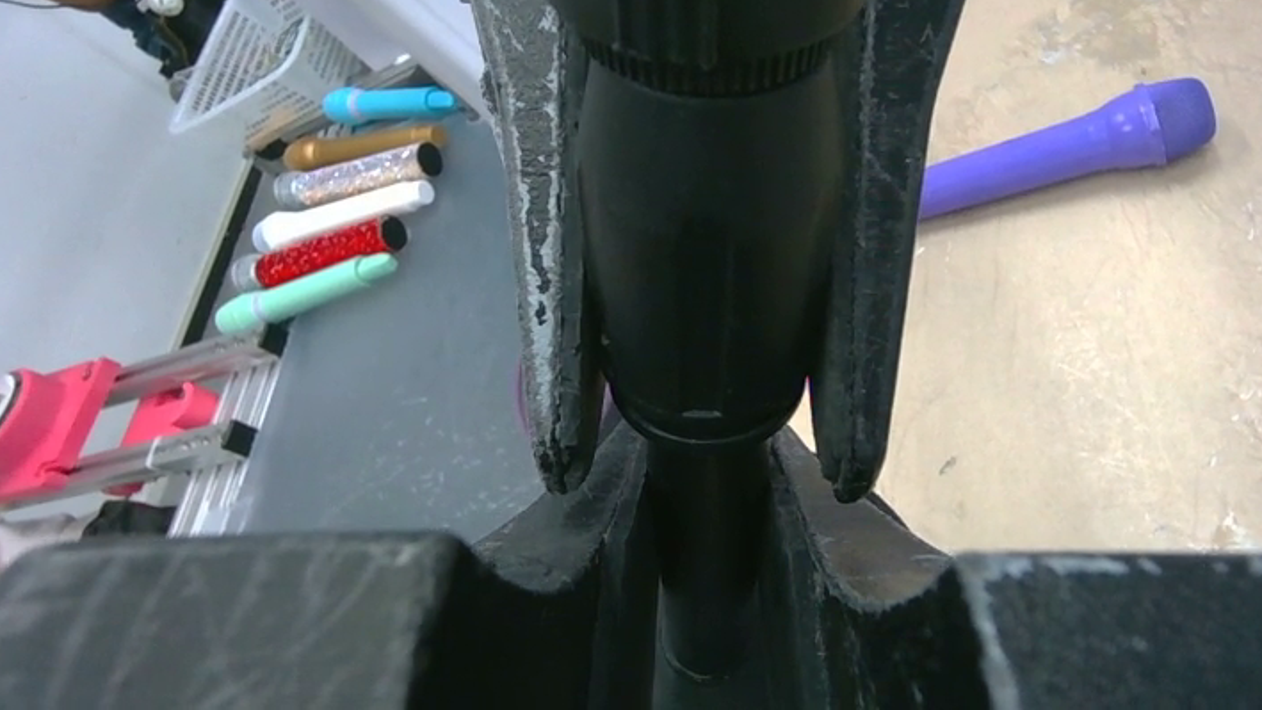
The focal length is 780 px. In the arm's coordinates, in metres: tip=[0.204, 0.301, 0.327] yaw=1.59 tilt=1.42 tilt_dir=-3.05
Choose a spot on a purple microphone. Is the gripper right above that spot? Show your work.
Purple microphone: at (1148, 127)
Going straight down, the gripper lands at: (992, 660)
Error right in the image ≈ 0.147 m
Error up in the image ≈ 0.259 m
Image right, in the arm's axes = (cos(yaw), sin(yaw)) = (cos(1.59), sin(1.59)) = (-0.019, 1.000)
Image up, in the arm's axes = (-sin(yaw), cos(yaw)) = (-1.000, -0.019)
Move = error right * image right + error up * image up = 0.147 * (-0.019, 1.000) + 0.259 * (-1.000, -0.019) = (-0.262, 0.142) m
Goal = tip + move = (0.204, 0.301) + (-0.262, 0.142) = (-0.058, 0.443) m
Distance to move = sqrt((-0.262)^2 + 0.142^2) = 0.298 m
Lined up (within 0.02 m)? 0.298 >= 0.02, so no
